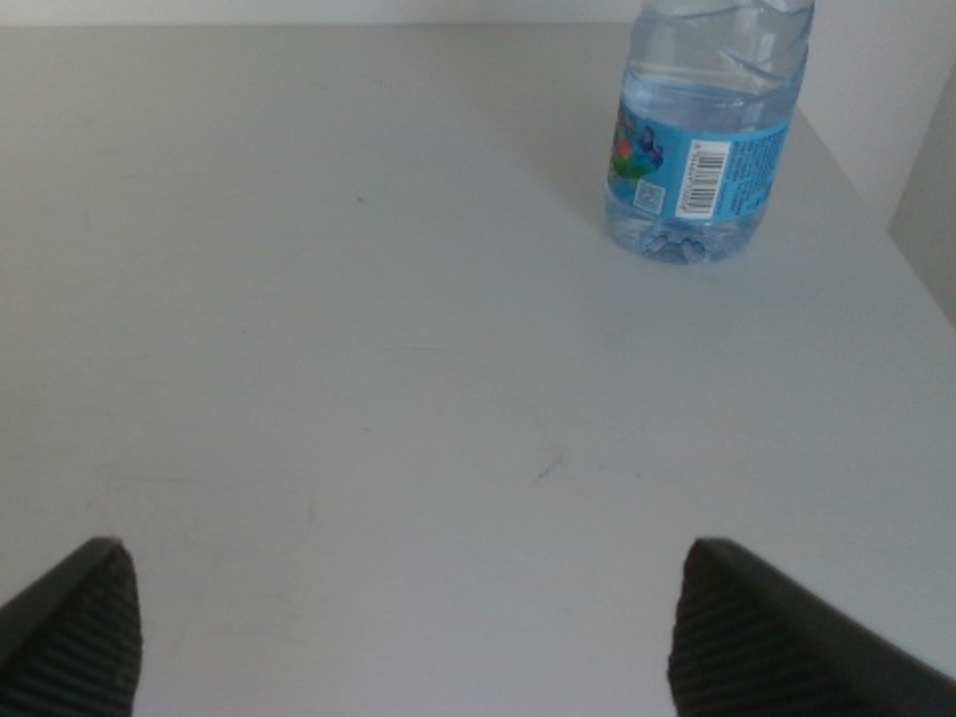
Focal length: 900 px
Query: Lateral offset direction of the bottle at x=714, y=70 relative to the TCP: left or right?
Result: It's right for the bottle at x=714, y=70.
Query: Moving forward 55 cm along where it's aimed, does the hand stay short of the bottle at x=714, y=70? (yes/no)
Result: No.
